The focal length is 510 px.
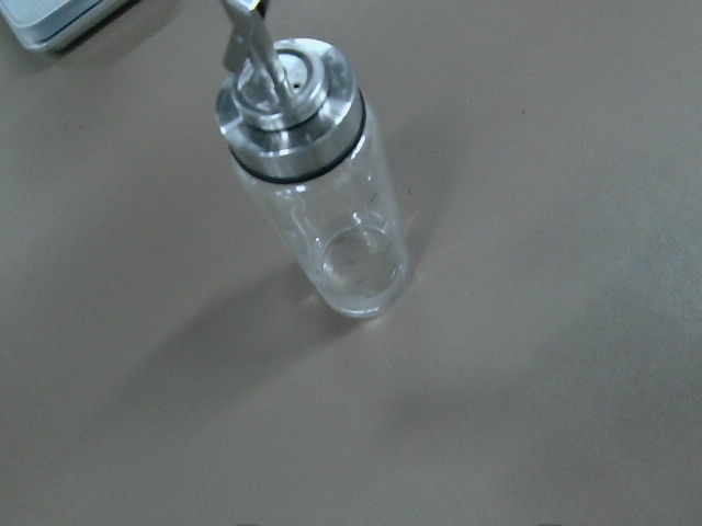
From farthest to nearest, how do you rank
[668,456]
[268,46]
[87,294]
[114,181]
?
[114,181]
[87,294]
[668,456]
[268,46]

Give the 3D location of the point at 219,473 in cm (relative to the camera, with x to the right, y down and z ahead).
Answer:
(-7.6, 12.3, 29.2)

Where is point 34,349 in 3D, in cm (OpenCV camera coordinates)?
(-21.7, 6.0, 34.6)

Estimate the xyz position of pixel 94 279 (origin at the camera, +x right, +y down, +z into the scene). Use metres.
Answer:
(-0.181, 0.013, 0.357)

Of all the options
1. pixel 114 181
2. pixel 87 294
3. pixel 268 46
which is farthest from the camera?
pixel 114 181

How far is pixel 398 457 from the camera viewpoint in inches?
10.93

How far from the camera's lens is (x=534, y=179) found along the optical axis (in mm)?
323

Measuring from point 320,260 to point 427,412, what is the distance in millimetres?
111

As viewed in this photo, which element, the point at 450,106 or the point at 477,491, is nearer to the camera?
the point at 477,491

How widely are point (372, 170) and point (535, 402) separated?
0.163 metres

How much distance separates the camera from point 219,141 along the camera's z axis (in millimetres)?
382

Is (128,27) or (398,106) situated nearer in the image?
(398,106)

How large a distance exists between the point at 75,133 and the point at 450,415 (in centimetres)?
36.4

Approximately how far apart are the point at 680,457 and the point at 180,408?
276 millimetres

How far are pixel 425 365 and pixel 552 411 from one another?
7.1 centimetres

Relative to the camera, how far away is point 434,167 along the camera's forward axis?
0.339 metres

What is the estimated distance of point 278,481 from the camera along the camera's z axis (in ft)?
0.934

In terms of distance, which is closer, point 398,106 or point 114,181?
point 398,106

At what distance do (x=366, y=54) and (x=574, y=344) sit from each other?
25.5 cm

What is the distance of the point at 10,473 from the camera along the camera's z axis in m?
0.316

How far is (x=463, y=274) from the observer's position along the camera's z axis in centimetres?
30.9

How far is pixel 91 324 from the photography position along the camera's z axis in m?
0.344

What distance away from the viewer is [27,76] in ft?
1.476
